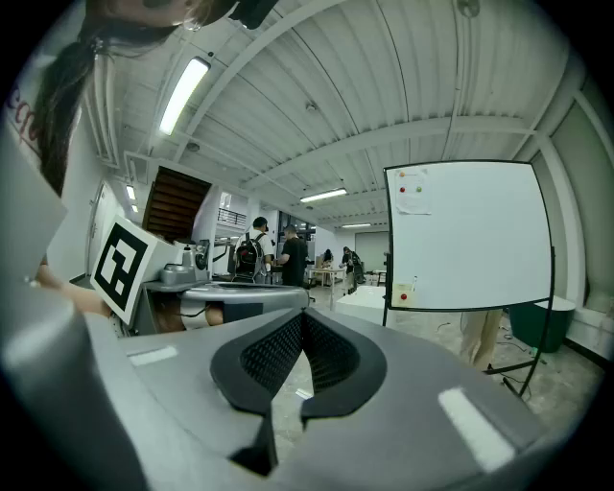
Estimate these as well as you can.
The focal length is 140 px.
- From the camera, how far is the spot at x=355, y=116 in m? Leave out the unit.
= 1.39
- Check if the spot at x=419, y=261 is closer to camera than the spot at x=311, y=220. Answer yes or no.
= yes
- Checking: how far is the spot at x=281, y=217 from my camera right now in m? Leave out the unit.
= 4.11
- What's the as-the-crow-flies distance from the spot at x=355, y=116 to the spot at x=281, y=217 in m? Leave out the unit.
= 3.14
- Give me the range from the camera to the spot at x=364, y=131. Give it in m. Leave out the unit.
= 1.60
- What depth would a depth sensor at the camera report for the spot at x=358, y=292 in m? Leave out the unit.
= 2.18
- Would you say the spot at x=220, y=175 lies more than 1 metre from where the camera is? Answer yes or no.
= yes
